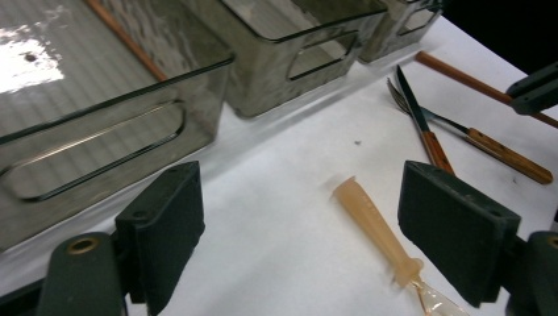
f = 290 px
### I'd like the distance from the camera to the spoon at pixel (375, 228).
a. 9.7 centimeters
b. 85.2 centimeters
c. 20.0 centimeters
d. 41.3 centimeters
c

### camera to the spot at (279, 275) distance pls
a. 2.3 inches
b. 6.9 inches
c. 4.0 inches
b

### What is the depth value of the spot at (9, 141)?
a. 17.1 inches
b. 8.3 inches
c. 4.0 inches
c

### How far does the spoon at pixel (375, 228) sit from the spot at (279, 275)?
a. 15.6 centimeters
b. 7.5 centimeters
b

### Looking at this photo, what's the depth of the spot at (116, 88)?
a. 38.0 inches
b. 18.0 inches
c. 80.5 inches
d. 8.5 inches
d

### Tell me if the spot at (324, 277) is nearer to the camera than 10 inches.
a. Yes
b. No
a

